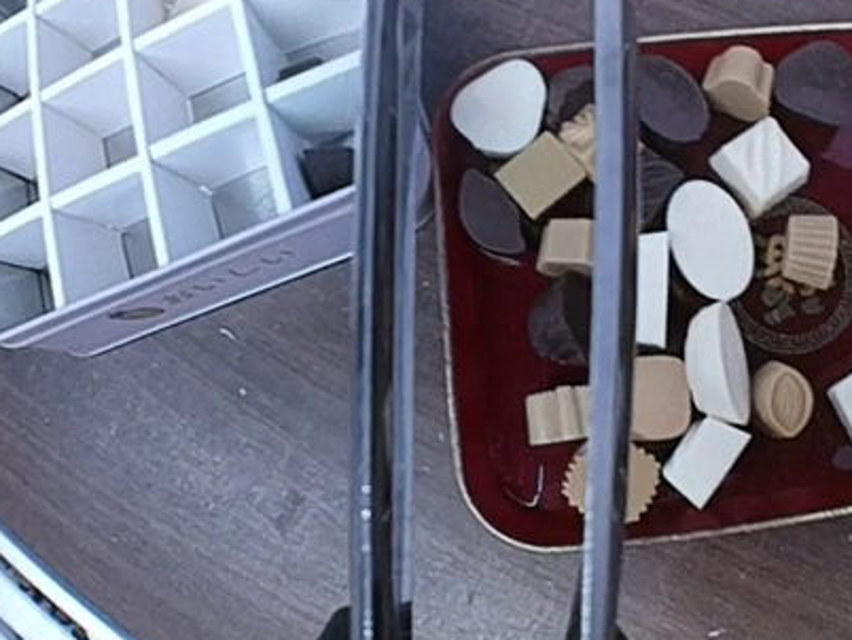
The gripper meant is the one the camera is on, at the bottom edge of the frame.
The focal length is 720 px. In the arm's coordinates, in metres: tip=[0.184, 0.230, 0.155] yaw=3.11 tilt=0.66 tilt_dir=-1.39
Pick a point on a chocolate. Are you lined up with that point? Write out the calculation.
Chocolate: pixel (819, 77)
Going straight down, the gripper lands at: (539, 513)
Gap right in the picture ~ 0.107 m
Gap up in the picture ~ 0.141 m
Picture right, in the arm's axes = (cos(yaw), sin(yaw)) = (cos(3.11), sin(3.11)) = (-1.000, 0.032)
Picture up, in the arm's axes = (-sin(yaw), cos(yaw)) = (-0.032, -1.000)
Move = gap right * picture right + gap up * picture up = 0.107 * (-1.000, 0.032) + 0.141 * (-0.032, -1.000) = (-0.112, -0.138) m
New position = tip + move = (0.184, 0.230) + (-0.112, -0.138) = (0.072, 0.092) m
Length of the move = sqrt((-0.112)**2 + (-0.138)**2) = 0.178 m
Lined up (within 0.02 m)? 0.178 >= 0.02, so no
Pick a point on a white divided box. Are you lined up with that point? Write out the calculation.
White divided box: pixel (155, 43)
Going straight down, the gripper lands at: (539, 513)
Gap right in the picture ~ -0.128 m
Gap up in the picture ~ 0.162 m
Picture right, in the arm's axes = (cos(yaw), sin(yaw)) = (cos(3.11), sin(3.11)) = (-1.000, 0.032)
Picture up, in the arm's axes = (-sin(yaw), cos(yaw)) = (-0.032, -1.000)
Move = gap right * picture right + gap up * picture up = -0.128 * (-1.000, 0.032) + 0.162 * (-0.032, -1.000) = (0.123, -0.166) m
New position = tip + move = (0.184, 0.230) + (0.123, -0.166) = (0.307, 0.064) m
Length of the move = sqrt(0.123**2 + (-0.166)**2) = 0.207 m
Lined up (within 0.02 m)? 0.207 >= 0.02, so no
